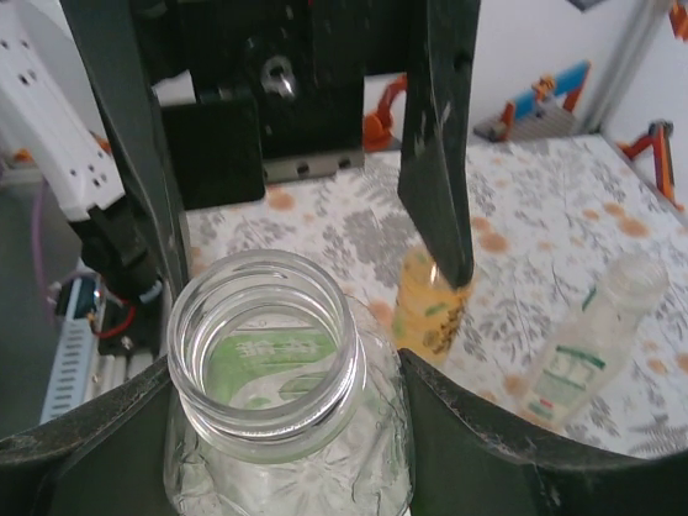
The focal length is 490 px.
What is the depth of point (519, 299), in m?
0.597
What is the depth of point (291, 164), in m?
0.225
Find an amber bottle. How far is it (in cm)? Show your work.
Pixel: (421, 324)
Edge pixels: (397, 295), (462, 317)
Size in the image = sqrt((462 - 397)^2 + (317 - 295)^2) = 69 px
Physical size ≈ 5.7 cm
Distance = focal length * physical size / size in the image = 490 * 5.7 / 69 = 40.5 cm
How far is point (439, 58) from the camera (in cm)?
17.3
